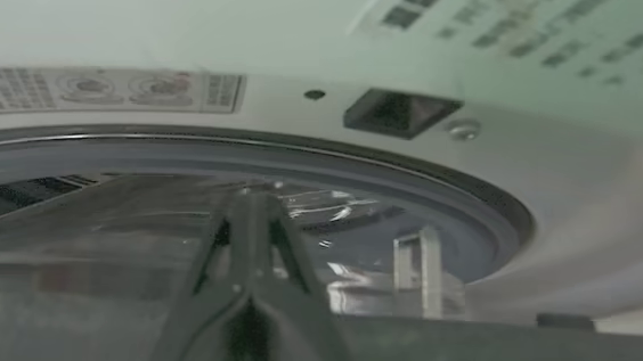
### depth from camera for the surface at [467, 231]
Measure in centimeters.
Roughly 22.2 centimeters from the viewpoint.

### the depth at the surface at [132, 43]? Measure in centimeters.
Its depth is about 9.4 centimeters.

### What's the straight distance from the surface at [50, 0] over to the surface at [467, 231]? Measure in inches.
They're about 6.9 inches apart.

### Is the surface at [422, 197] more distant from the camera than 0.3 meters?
no

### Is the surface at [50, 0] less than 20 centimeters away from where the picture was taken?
yes

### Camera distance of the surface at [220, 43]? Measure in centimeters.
It's 9.5 centimeters away.

